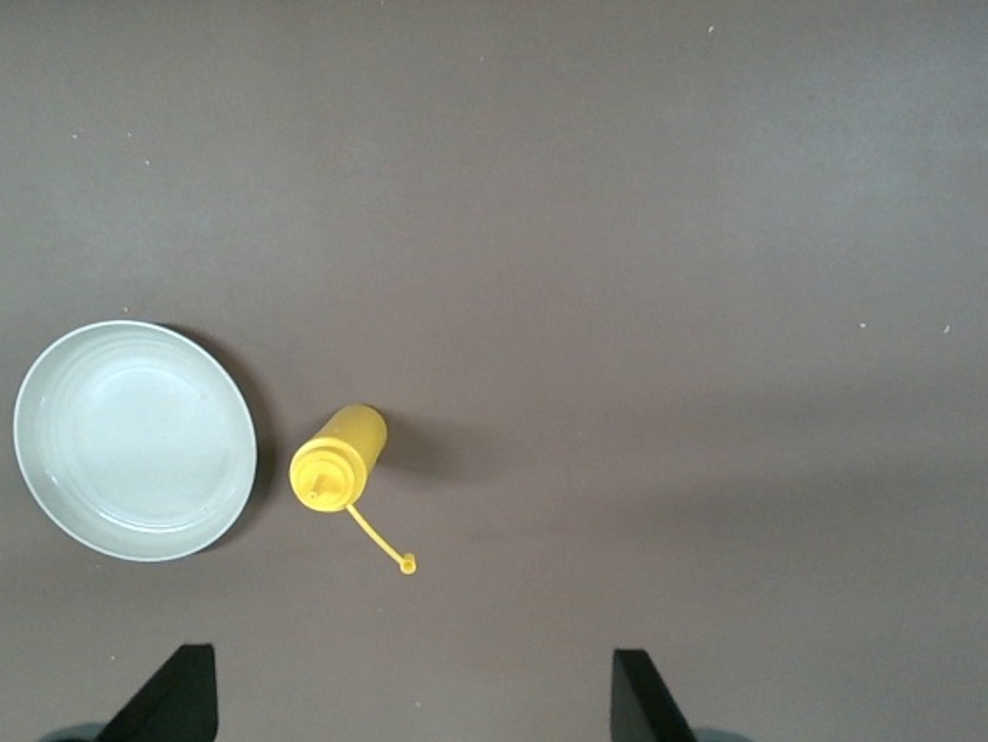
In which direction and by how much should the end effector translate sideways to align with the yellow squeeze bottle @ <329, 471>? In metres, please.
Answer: left by 0.068
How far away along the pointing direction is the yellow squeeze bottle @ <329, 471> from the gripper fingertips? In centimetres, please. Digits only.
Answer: 24.6
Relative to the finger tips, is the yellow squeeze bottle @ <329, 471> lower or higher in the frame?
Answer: higher
